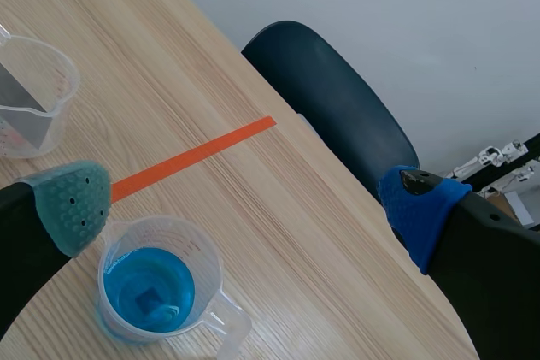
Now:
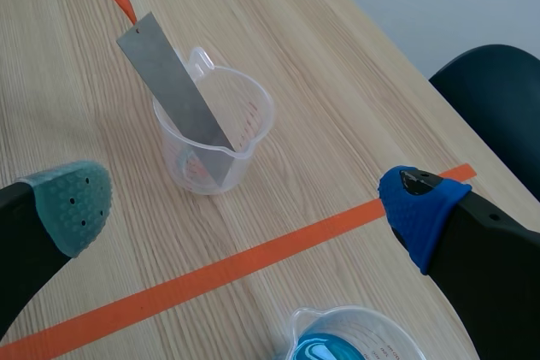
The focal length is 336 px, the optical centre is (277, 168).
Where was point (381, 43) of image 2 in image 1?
[196, 17]
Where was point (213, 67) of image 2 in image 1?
[9, 36]
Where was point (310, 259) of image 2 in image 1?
[136, 201]
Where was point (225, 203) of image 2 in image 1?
[46, 164]
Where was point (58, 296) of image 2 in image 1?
out of view
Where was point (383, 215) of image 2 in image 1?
[199, 161]
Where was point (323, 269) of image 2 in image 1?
[148, 208]
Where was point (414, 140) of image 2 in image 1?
[226, 100]
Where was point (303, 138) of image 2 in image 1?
[123, 102]
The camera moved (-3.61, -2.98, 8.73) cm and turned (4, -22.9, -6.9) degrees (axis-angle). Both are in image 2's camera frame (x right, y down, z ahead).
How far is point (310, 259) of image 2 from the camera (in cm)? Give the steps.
Match in image 1: (136, 201)
Lens distortion: small
Corrected for the turn = (136, 201) rotated by (-4, 22.9, 6.9) degrees = (273, 213)
Disparity in y = 213 − 259 = -46 px
Pixels from centre = 213 − 168 = 45 px
Depth = (focal length × move down − pixels from centre × move ahead) / disparity = (336 × (-2.98) − 45 × 8.73) / (-46) = (-1001.28 − 392.85) / (-46) = -1394.13 / (-46) = 30.3 cm
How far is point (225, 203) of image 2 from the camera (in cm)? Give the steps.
Match in image 1: (46, 164)
Lens distortion: small
Corrected for the turn = (46, 164) rotated by (-4, 22.9, 6.9) degrees = (208, 170)
Disparity in y = 170 − 203 = -33 px
Pixels from centre = 170 − 168 = 2 px
Depth = (focal length × move down − pixels from centre × move ahead) / disparity = (336 × (-2.98) − 2 × 8.73) / (-33) = (-1001.28 − 17.46) / (-33) = -1018.74 / (-33) = 30.9 cm
